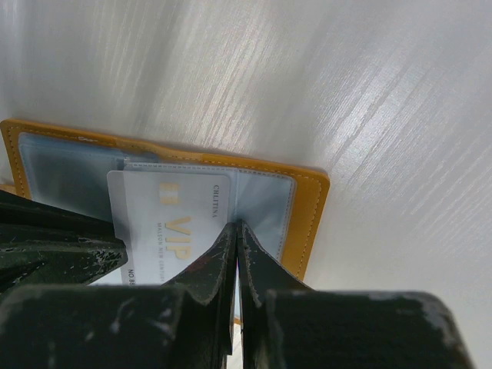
left/right shift for the tan-orange card holder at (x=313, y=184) ... Right: 1.3 in
gripper lateral delta to the thin credit card ... Left: 1.3 in
fingertip plane to the tan-orange card holder ... 0.2 in
